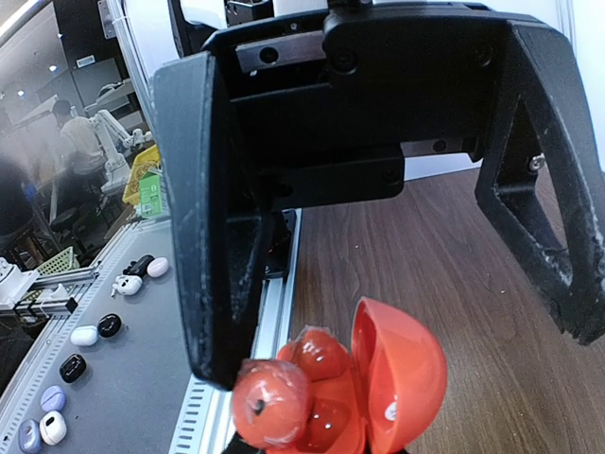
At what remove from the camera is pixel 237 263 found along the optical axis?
3.16 inches

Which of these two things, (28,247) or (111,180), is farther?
(28,247)

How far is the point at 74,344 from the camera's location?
0.464 m

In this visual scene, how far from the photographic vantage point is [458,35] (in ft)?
0.228

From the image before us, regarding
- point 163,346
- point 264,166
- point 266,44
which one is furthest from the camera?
point 163,346

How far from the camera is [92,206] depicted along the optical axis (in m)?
2.908

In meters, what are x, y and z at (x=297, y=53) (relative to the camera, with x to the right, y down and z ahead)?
(-0.003, -0.052, 0.089)

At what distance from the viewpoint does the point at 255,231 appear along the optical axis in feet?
0.305

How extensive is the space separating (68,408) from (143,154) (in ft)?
2.994

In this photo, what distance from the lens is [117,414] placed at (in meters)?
0.327

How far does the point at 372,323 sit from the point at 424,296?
1.190 ft

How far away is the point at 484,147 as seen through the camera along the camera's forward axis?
0.346 ft

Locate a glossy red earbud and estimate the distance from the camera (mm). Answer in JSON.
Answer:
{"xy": [269, 402], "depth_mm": 49}

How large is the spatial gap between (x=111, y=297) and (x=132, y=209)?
1.538ft

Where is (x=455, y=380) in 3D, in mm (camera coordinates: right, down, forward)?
(156, 163, 286)

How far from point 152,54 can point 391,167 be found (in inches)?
28.29

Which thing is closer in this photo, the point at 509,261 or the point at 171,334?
the point at 509,261

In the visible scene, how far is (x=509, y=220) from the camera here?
0.276 feet
